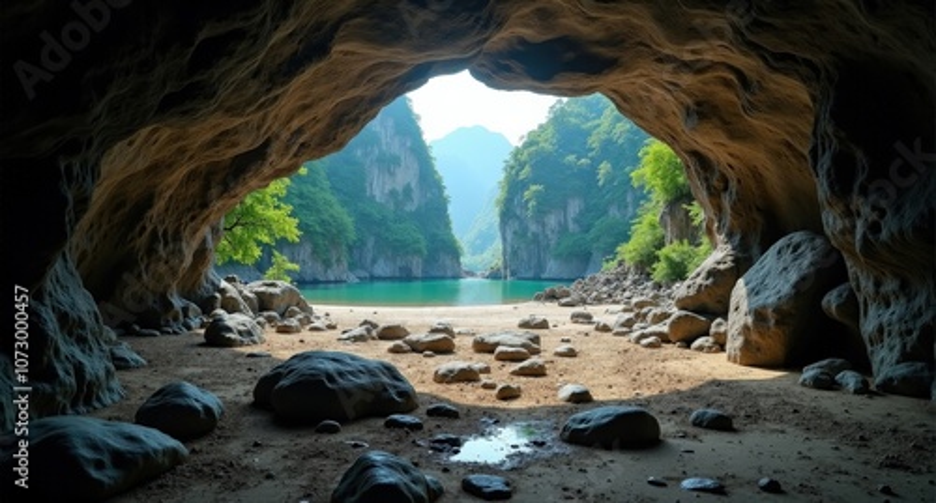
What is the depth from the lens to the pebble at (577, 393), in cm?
648.8
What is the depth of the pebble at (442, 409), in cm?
574.0
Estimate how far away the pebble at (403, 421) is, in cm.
524.2
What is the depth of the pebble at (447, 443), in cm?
478.5
